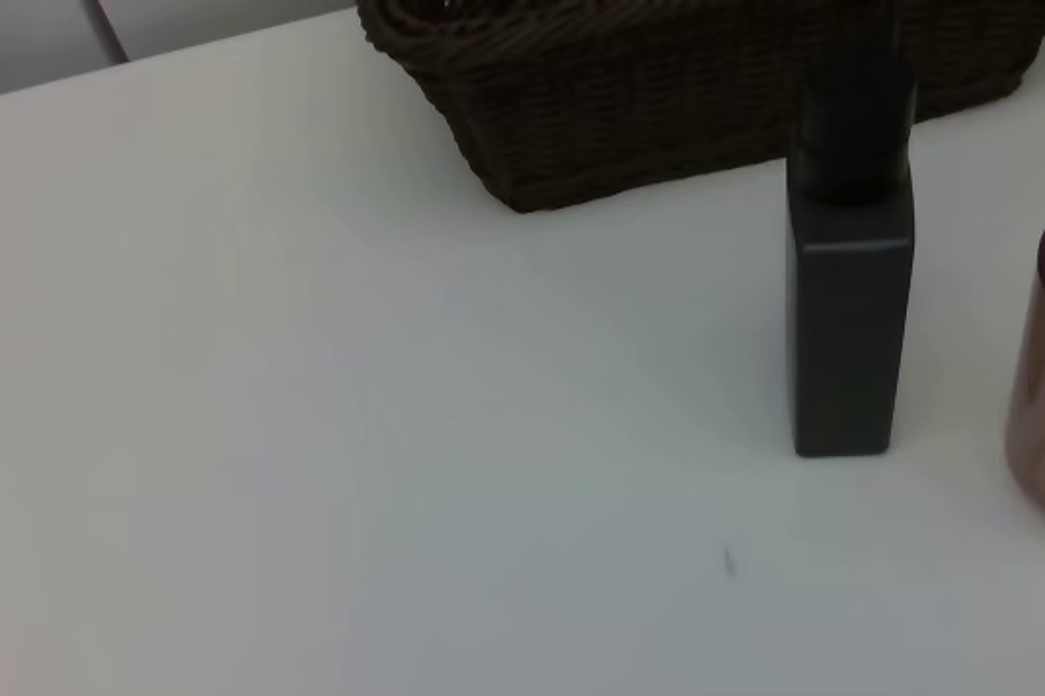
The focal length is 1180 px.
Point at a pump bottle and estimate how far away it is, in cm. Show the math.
Position in the image: (854, 293)
Edges: (791, 230), (912, 231)
Apparent size = √((912 − 791)² + (231 − 230)²) = 121 px
True size ≈ 3.4 cm
Depth = focal length × true size ÷ apparent size = 1180 × 3.4 ÷ 121 = 33.2 cm
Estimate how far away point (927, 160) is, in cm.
51.0
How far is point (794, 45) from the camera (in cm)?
46.9
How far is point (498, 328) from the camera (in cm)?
48.0
